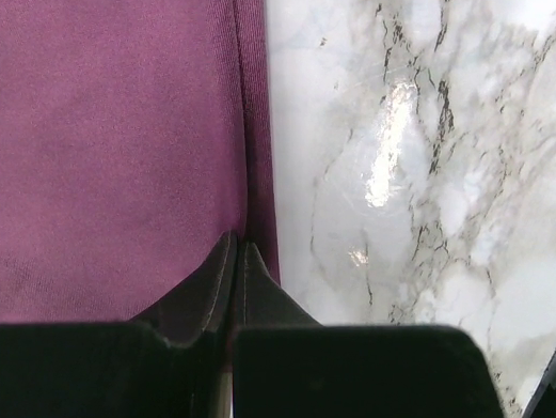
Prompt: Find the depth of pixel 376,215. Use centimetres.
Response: 15.1 centimetres

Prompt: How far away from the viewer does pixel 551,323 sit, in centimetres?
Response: 16.4 centimetres

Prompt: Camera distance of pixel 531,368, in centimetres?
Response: 17.2 centimetres

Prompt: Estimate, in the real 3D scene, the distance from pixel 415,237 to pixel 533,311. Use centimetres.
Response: 5.6 centimetres

